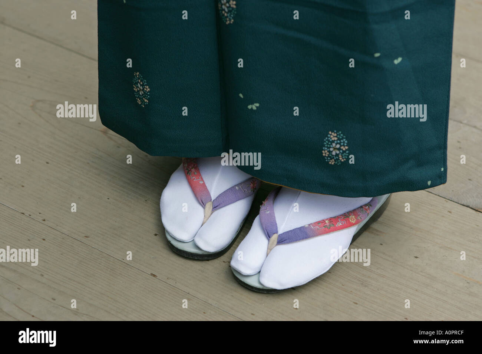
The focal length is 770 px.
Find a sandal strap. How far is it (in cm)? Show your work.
Position in the image: (312, 227)
Endpoints: (261, 225), (376, 206)
Span in pixels = sqrt((376 - 261)**2 + (225 - 206)**2) = 117 px
True span ~ 13.5 cm
Distance = focal length * true span / span in pixels = 770 * 13.5 / 117 = 88.8 cm
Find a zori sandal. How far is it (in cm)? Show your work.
Position in the image: (300, 238)
Endpoints: (234, 272), (388, 194)
Span in pixels = sqrt((388 - 234)**2 + (272 - 194)**2) = 173 px
True span ~ 20.0 cm
Distance = focal length * true span / span in pixels = 770 * 20.0 / 173 = 89.0 cm
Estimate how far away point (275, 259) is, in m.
0.868
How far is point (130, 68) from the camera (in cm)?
88.1
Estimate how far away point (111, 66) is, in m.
0.911
